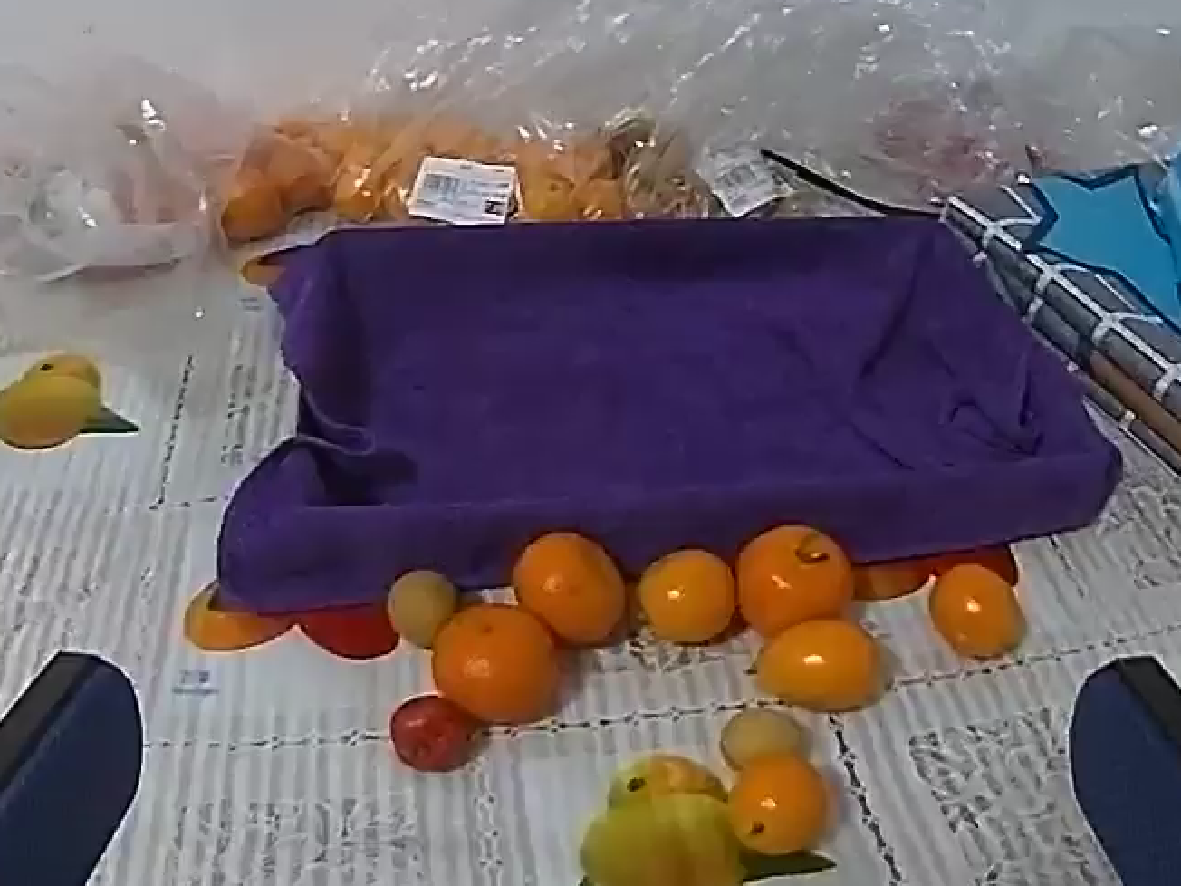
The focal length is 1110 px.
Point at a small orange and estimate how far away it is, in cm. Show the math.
Pixel: (792, 573)
Edges: (738, 591), (846, 559)
Size in the image = sqrt((846 - 738)^2 + (591 - 559)^2) = 113 px
Physical size ≈ 4.0 cm
Depth = focal length * physical size / size in the image = 1110 * 4.0 / 113 = 39.3 cm
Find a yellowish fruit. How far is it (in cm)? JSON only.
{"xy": [662, 859], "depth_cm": 31.7}
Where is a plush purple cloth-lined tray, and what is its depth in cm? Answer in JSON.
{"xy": [712, 385], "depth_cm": 51.4}
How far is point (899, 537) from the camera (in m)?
0.423
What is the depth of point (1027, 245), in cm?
55.0
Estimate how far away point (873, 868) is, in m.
0.314
